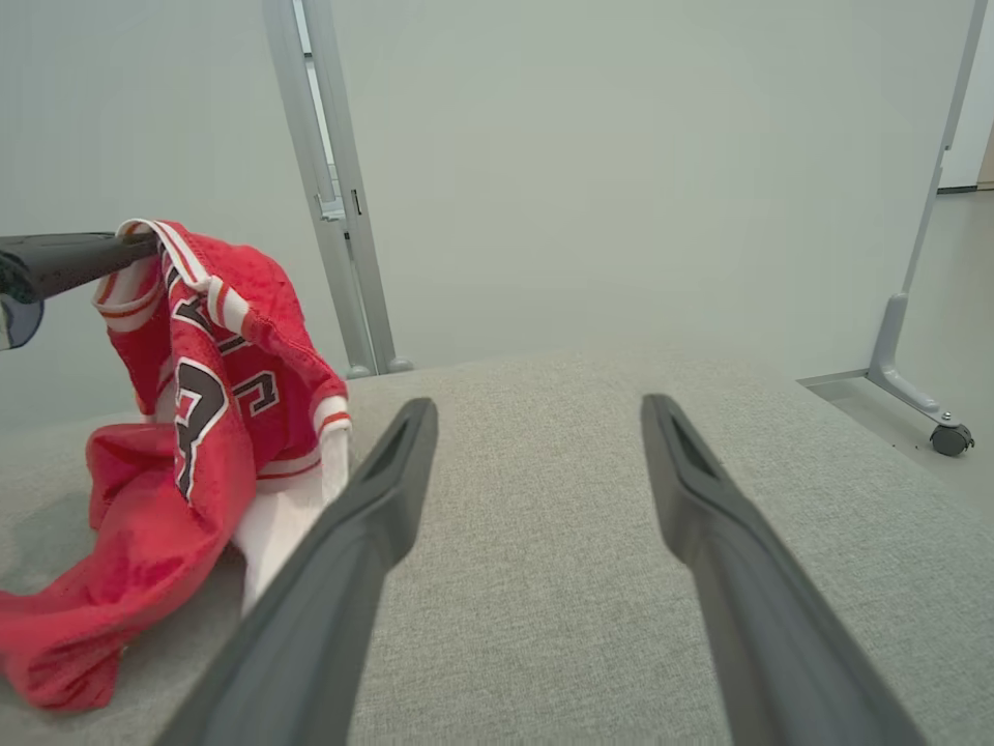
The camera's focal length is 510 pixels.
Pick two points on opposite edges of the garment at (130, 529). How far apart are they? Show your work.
Actual size ≈ 23.8 cm
Edge pixels: (31, 702), (281, 271)
Size in pixels = √((281 − 31)² + (702 − 271)²) = 498 px
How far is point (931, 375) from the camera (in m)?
1.20
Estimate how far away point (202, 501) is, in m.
0.24
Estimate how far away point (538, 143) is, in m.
0.74
